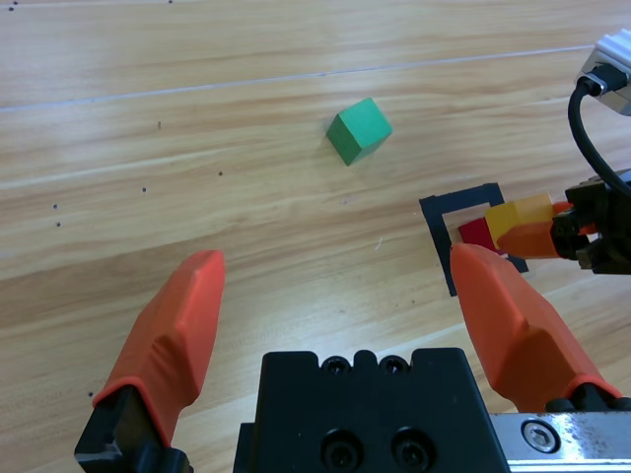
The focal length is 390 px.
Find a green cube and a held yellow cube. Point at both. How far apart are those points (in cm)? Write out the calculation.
Green cube: pixel (360, 131), depth ≈ 35.3 cm
Held yellow cube: pixel (522, 216), depth ≈ 32.9 cm
Difference across the image ≈ 15.7 cm
Depth difference = 35.3 − 32.9 = 2.4 cm
Distance = √(difference across the image² + depth difference²) = √(15.7² + 2.4²) = 15.9 cm
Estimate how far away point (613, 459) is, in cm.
6.7
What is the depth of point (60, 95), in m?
0.335
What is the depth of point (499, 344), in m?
0.105
